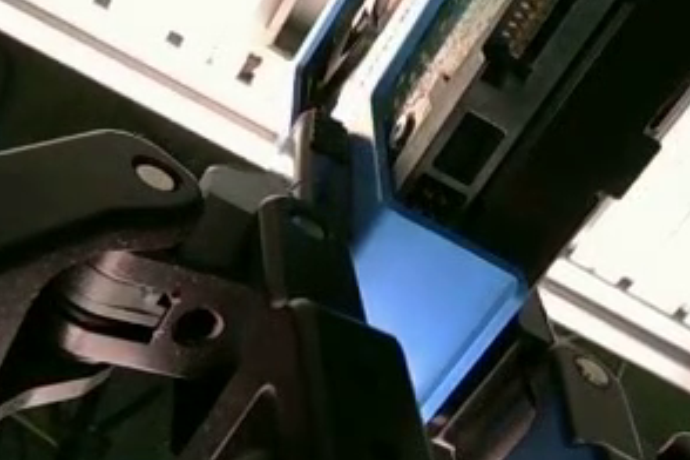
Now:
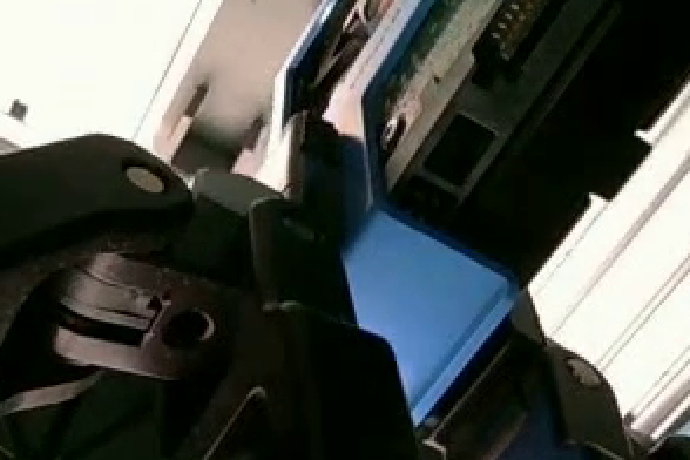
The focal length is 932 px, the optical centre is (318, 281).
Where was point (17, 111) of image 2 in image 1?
[101, 0]
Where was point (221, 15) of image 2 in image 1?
out of view
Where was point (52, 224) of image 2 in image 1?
on the gripper
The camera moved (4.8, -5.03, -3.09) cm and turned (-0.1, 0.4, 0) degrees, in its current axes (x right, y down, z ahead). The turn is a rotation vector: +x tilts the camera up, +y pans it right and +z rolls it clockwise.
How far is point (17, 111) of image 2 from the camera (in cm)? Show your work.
Match in image 1: (101, 0)
Lens distortion: small
Without the rotation = (101, 0) rotated by (0.1, -0.4, 0) degrees = (94, -2)
Shift in y = -2 − 111 = -113 px
Pixels from centre = -2 − 281 = -283 px
Depth = (focal length × move down − pixels from centre × move ahead) / shift = (932 × (-5.03) − (-283) × (-3.09)) / (-113) = (-4687.96 − 874.47) / (-113) = -5562.43 / (-113) = 49.2 cm
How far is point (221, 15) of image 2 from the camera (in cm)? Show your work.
Match in image 1: out of view, so can't triangulate
Depth by eye ≈ 45.1 cm
